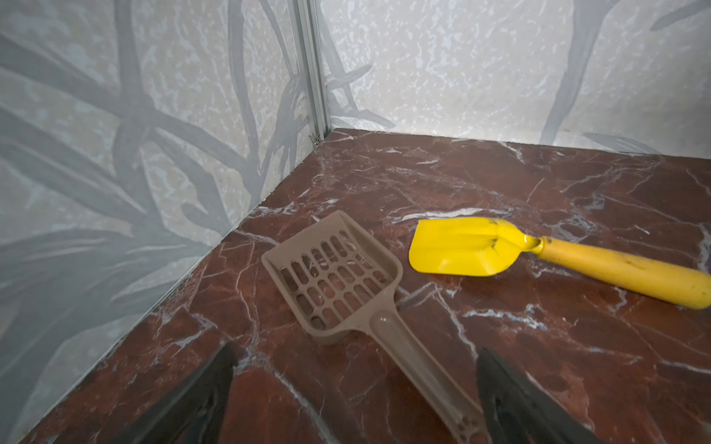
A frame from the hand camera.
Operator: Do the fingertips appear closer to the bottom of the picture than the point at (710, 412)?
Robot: no
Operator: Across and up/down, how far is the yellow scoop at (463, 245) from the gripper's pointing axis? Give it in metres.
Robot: right by 0.095 / down by 0.025
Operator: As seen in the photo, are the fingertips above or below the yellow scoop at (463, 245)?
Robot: below
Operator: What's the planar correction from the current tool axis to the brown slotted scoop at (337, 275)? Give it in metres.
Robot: left by 0.013 / down by 0.053
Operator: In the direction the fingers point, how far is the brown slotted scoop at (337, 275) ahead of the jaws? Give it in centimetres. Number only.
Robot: 11.9
